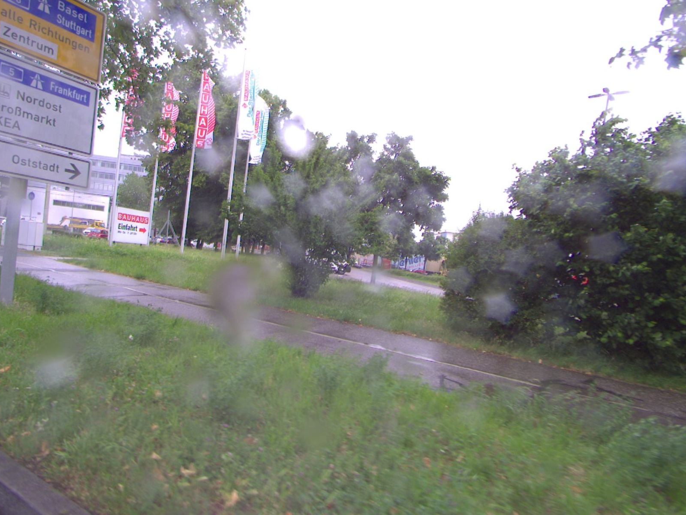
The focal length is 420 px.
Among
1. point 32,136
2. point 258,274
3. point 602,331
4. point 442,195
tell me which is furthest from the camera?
point 442,195

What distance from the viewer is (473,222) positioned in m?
10.6

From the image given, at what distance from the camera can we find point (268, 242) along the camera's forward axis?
13099 mm

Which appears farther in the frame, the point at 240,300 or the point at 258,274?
the point at 258,274

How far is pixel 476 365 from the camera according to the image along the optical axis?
7203mm

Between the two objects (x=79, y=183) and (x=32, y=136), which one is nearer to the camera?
(x=32, y=136)

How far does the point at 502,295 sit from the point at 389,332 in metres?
2.60

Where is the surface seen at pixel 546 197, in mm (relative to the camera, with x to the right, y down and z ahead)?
(4092, -1160, 8809)

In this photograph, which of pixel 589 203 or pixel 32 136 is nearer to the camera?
pixel 32 136

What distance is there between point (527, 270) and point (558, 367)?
1921mm

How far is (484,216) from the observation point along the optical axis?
9.77m

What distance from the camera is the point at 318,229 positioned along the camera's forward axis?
12.4 metres

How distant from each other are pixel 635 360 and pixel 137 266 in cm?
1573

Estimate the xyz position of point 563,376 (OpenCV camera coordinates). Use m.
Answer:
(3.73, 1.95, 7.35)

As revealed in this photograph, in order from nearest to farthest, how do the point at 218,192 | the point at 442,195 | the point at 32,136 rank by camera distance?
1. the point at 32,136
2. the point at 442,195
3. the point at 218,192

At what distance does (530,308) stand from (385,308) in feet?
14.9

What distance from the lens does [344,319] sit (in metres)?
10.1

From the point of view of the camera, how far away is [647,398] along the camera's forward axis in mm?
6433

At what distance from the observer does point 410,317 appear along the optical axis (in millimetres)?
11601

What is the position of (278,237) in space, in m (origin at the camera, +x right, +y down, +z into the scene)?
(-1.93, -0.56, 12.47)

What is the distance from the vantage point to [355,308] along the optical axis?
1166 cm

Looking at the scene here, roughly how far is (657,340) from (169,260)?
16.5m

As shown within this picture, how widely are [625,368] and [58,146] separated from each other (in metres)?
10.6
